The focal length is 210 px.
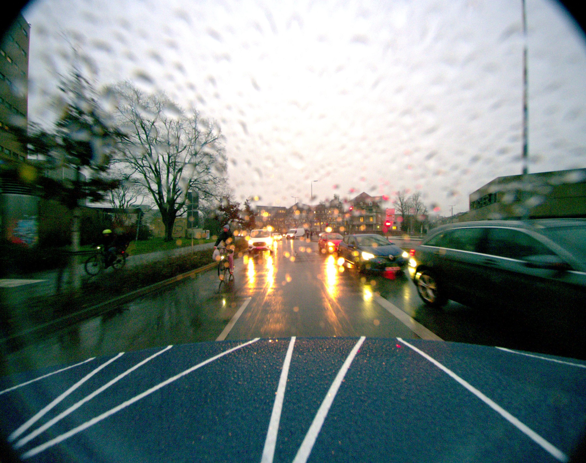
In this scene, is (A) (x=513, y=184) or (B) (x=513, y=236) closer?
(B) (x=513, y=236)

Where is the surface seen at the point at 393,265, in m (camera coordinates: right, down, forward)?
(3.34, 1.05, 6.89)

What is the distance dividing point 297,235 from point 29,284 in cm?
4241

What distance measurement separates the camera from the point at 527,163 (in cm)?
818

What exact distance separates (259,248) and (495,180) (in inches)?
1159

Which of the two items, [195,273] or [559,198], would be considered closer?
[195,273]

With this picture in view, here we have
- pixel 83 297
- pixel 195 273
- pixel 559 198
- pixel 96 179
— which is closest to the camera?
pixel 83 297

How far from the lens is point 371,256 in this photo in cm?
713

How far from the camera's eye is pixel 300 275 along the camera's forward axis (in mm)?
8141

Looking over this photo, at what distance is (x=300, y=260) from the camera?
12352 mm

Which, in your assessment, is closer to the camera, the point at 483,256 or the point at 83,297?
the point at 483,256

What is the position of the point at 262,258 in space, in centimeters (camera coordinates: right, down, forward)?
(-253, 196, 1634)

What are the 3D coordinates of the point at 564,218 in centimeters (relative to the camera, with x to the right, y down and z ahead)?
(3164, -178, 2405)

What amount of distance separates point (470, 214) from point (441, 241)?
41.9m

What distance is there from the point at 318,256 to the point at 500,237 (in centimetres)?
1196

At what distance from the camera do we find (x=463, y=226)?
40135 millimetres

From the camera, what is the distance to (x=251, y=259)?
647 inches

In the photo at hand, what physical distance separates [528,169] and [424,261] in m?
8.28

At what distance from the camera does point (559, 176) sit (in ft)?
70.9

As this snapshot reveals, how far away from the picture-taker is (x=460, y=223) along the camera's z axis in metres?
42.2

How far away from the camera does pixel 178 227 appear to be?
2294 inches

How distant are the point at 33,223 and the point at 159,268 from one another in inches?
236

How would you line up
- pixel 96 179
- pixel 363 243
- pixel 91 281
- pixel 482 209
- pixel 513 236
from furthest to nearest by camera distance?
pixel 482 209
pixel 363 243
pixel 91 281
pixel 96 179
pixel 513 236
